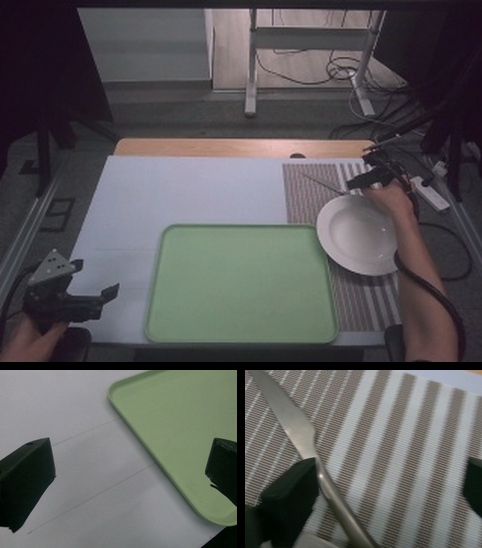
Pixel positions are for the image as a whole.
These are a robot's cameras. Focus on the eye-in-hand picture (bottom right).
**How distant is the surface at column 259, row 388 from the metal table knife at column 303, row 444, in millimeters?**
Estimated: 64 millimeters.

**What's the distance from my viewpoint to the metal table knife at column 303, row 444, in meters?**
The camera is 0.140 meters from the metal table knife at column 303, row 444.

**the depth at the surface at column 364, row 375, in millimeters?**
Approximately 154 millimeters.

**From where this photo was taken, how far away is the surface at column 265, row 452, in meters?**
I'd say 0.140 meters.

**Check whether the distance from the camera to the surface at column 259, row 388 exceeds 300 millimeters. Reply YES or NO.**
NO

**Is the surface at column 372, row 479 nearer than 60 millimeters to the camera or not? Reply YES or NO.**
NO

